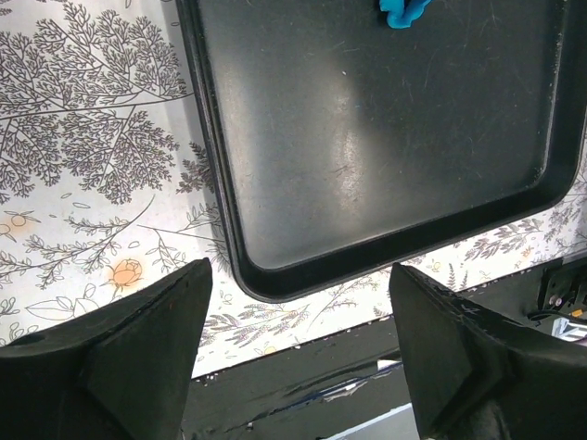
I want to know how far the point at (169, 386) is from the camera. [inches]
~4.3 in.
i need the depth for the point at (420, 236)
[inches]
~13.3 in.
distance the point at (389, 52) and the point at (174, 61)
[inches]
~5.9 in.
In this picture, how far from the camera is the point at (389, 52)? [inches]
~11.2 in.
checking depth order, the point at (354, 265) or the point at (174, 61) nearer the camera?
The point at (174, 61).
Is the point at (583, 164) nearer the camera than the point at (210, 157) is? True or false?
False.
